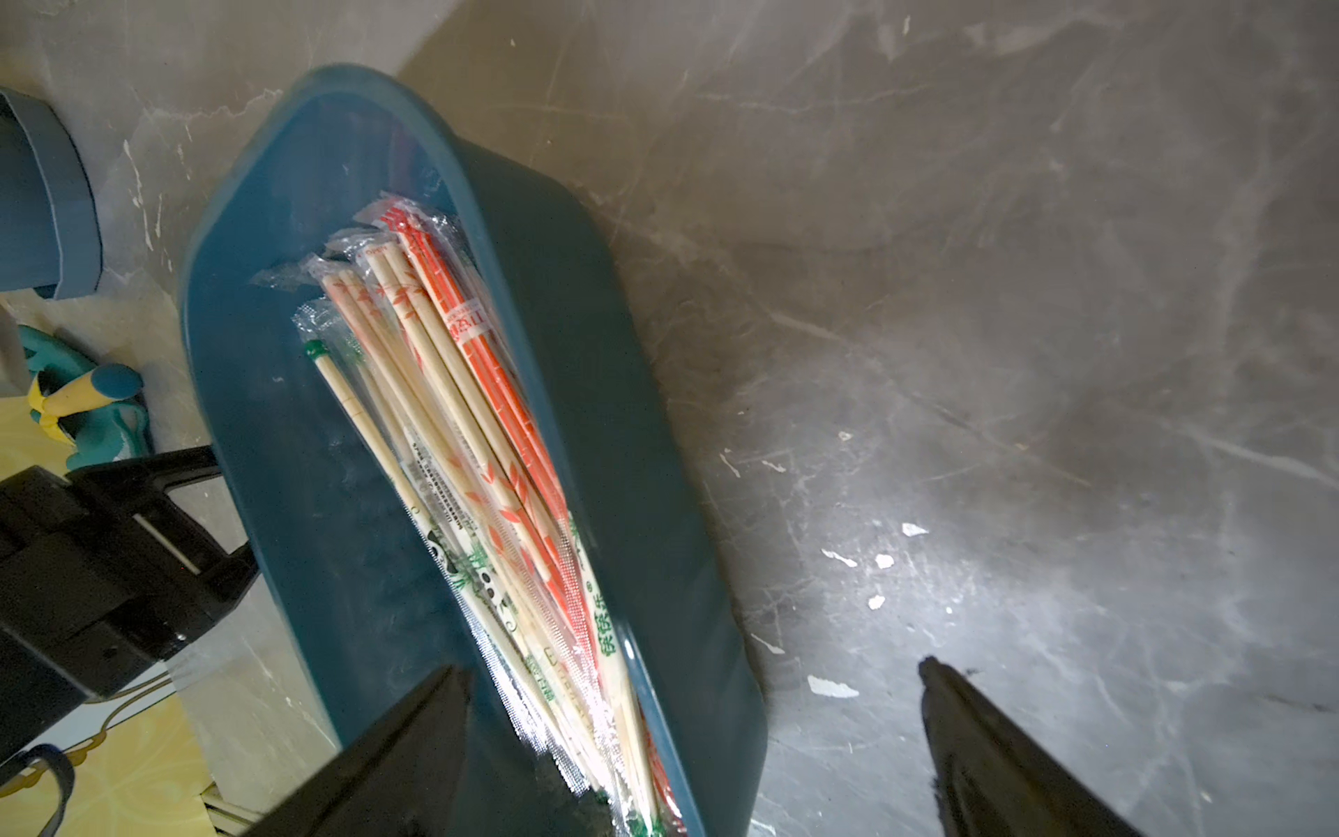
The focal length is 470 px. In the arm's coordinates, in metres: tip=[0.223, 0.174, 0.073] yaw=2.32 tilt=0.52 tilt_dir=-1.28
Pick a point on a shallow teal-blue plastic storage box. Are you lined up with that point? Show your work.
Shallow teal-blue plastic storage box: at (351, 137)
Spot straight below the gripper: (775, 537)
Gap right in the picture ~ -0.106 m
Gap up in the picture ~ 0.109 m
Picture right, in the arm's axes = (cos(yaw), sin(yaw)) = (cos(2.32), sin(2.32)) = (-0.681, 0.732)
Picture up, in the arm's axes = (-sin(yaw), cos(yaw)) = (-0.732, -0.681)
Move = gap right * picture right + gap up * picture up = -0.106 * (-0.681, 0.732) + 0.109 * (-0.732, -0.681) = (-0.008, -0.152) m
Goal = tip + move = (0.223, 0.174) + (-0.008, -0.152) = (0.215, 0.022) m
Length of the move = sqrt((-0.008)**2 + (-0.152)**2) = 0.152 m
Lined up (within 0.02 m)? 0.152 >= 0.02, so no
